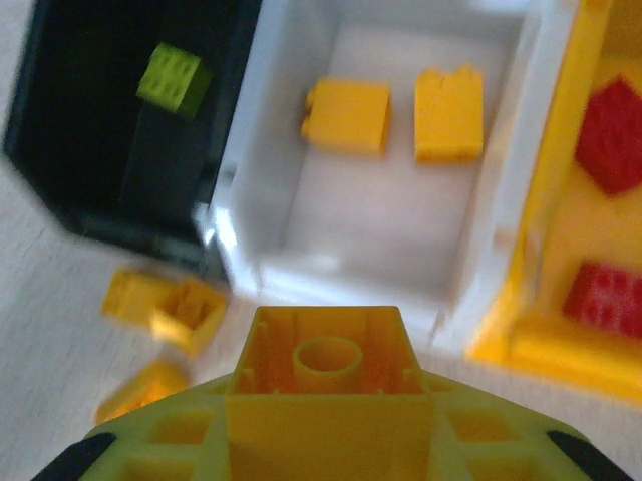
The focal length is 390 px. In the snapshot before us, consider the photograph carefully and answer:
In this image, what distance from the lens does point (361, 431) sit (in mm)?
57

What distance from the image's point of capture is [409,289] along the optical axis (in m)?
0.223

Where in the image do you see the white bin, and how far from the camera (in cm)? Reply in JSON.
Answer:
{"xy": [361, 220], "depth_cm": 22.8}

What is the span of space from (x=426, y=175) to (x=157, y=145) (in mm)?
174

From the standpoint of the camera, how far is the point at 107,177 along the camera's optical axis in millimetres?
256

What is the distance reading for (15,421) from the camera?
0.919ft

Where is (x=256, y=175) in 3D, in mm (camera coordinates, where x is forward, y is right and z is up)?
(180, -30, 31)

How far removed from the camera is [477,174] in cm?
20.7

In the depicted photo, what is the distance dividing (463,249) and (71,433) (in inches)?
11.29

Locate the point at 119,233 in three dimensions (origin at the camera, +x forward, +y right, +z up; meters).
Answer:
(0.219, -0.114, 0.006)

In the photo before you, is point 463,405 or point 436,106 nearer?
point 463,405

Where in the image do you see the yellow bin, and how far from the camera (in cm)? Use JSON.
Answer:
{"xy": [547, 190], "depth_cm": 13.6}

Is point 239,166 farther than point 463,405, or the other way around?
point 239,166

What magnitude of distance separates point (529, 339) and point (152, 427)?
0.511ft

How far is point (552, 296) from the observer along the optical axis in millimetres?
204

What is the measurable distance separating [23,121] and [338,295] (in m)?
0.184

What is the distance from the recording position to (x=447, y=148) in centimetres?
18.8

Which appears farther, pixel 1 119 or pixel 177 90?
pixel 1 119

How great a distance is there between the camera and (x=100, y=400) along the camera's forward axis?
0.265m
